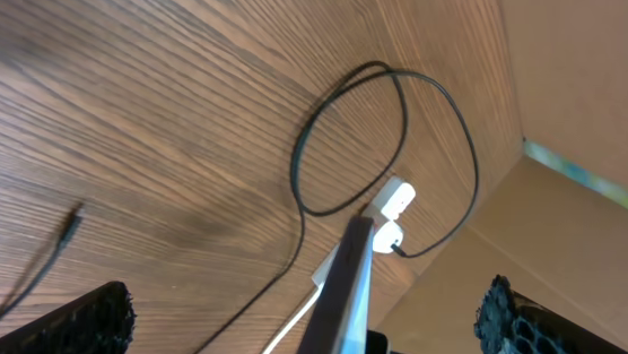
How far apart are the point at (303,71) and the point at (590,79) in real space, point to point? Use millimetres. About 417 mm apart.
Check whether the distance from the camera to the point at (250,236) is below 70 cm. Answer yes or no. Yes.
